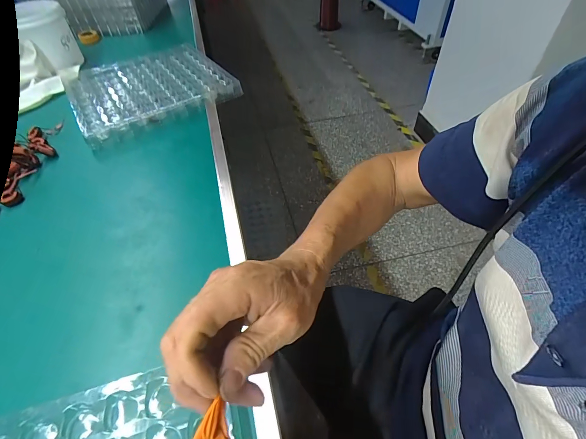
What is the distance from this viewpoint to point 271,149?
1.603 m

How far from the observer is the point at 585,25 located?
98.2cm

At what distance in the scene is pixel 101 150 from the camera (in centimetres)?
52.7

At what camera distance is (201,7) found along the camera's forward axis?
2.364 metres

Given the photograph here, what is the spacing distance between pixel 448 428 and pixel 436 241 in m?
1.055

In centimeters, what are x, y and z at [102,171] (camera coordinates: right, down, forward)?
(-30.0, -7.6, 49.8)

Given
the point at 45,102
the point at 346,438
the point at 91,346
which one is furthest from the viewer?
the point at 45,102

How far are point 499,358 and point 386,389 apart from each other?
237mm

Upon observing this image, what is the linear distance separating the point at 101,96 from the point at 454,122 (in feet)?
5.879

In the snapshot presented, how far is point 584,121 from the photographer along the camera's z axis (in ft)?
0.647

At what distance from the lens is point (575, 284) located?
0.170 meters

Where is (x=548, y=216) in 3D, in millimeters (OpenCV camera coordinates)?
(166, -2, 205)

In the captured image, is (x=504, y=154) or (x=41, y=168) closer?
(x=504, y=154)

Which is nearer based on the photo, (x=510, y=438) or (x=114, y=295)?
(x=510, y=438)

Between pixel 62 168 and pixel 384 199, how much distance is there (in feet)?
1.649

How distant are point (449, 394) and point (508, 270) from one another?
146mm

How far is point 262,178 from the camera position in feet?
4.875

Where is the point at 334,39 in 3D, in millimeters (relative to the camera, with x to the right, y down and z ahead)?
(329, -1432, 2519)

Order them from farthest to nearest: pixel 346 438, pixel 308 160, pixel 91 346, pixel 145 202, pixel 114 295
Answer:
pixel 308 160 → pixel 145 202 → pixel 346 438 → pixel 114 295 → pixel 91 346

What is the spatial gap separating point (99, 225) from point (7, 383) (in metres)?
0.193

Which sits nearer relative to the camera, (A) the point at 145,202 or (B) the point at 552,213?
(B) the point at 552,213

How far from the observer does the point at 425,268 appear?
1.178 metres

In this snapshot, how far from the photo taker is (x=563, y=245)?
191mm
